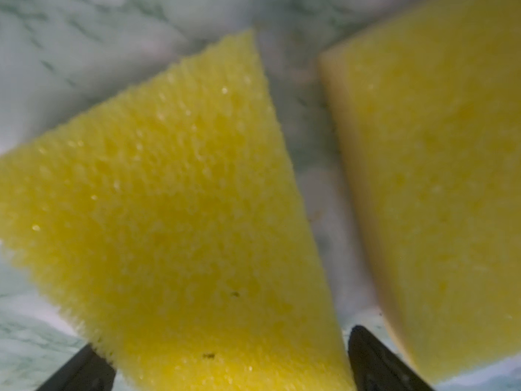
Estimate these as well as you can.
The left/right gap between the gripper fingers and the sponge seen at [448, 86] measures 4 centimetres right.
